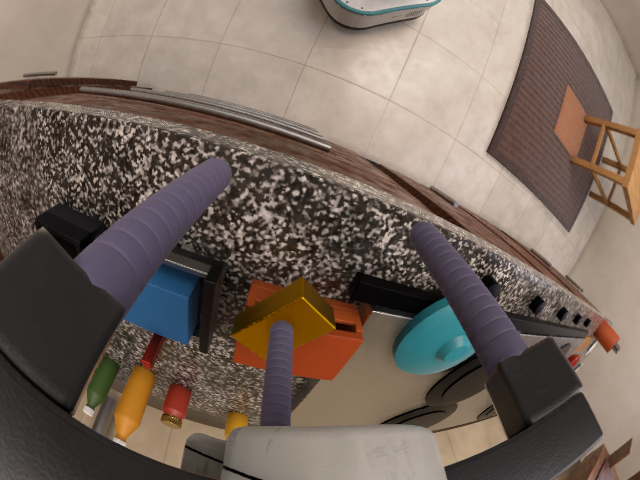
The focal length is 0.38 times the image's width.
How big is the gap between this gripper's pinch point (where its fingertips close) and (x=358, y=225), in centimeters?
13.0

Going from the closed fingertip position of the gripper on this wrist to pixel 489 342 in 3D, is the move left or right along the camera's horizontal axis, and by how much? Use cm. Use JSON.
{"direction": "right", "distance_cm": 6.1}

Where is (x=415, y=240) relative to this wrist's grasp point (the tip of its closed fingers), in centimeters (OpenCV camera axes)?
(5.7, -0.6, -1.8)

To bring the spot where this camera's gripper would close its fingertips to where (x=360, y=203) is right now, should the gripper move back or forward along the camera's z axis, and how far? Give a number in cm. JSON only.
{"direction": "forward", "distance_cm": 10.7}

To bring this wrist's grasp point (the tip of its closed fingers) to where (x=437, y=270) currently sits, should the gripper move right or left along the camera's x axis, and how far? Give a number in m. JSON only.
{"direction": "right", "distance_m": 0.059}

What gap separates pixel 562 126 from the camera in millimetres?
970

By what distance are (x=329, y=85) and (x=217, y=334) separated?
1058 mm

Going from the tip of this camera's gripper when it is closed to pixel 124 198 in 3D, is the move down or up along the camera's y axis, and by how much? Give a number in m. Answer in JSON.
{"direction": "up", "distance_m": 0.056}

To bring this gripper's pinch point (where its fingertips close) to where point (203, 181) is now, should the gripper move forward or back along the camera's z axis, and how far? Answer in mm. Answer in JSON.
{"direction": "back", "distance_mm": 60}

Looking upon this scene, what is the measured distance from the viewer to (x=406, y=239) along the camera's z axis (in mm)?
272

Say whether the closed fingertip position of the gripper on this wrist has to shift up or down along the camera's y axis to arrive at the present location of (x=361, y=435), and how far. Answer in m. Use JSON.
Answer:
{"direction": "down", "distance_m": 0.026}

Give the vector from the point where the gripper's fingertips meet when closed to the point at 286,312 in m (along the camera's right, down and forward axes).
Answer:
(-0.020, 0.052, 0.048)

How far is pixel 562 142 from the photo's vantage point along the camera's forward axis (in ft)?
3.369

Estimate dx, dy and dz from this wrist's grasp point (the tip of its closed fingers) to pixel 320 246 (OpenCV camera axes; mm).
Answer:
(7, 1, 129)

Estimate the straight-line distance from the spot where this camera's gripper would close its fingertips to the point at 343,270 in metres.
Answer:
0.153

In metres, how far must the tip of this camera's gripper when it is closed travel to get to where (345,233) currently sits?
0.128

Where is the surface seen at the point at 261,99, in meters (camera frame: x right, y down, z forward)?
(-0.264, -0.635, 0.957)

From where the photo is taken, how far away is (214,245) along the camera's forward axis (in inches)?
10.26

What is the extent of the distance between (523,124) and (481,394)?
4.827ft

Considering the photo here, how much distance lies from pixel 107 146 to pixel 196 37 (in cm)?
107.6
